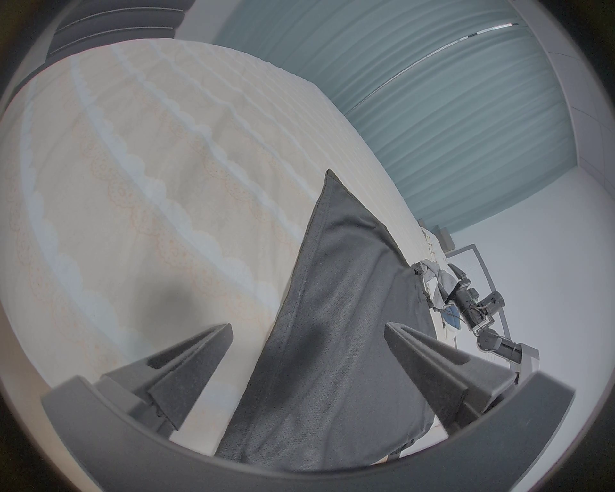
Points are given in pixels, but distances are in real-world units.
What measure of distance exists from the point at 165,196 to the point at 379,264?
30.1cm

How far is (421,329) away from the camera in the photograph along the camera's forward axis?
34.9cm

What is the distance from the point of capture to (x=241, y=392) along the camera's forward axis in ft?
0.262

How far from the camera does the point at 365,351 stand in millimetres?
166

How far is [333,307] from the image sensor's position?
0.155 m

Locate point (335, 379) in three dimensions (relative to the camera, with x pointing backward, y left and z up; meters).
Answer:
(-0.121, -0.025, -0.119)

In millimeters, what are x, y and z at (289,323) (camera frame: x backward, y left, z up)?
(-119, 13, -60)

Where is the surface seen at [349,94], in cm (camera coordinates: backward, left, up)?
(-102.5, -34.8, 121.4)

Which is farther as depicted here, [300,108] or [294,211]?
[300,108]

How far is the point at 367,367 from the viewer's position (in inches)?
6.20

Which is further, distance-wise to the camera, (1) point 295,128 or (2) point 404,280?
(2) point 404,280

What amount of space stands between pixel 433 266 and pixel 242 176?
2.685 feet

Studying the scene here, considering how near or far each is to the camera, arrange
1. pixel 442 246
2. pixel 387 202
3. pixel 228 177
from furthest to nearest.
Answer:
pixel 442 246, pixel 387 202, pixel 228 177

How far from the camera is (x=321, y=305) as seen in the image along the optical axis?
0.481ft

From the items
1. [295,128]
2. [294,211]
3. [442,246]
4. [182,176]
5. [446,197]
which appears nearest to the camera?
[182,176]

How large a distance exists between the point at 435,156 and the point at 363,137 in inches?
26.23

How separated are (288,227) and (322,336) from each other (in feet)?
0.350

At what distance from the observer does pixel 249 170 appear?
0.508ft

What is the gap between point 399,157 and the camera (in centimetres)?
125.3

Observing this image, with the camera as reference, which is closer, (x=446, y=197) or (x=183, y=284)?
(x=183, y=284)

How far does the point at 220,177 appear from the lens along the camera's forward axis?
0.422 feet

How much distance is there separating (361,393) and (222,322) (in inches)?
6.40
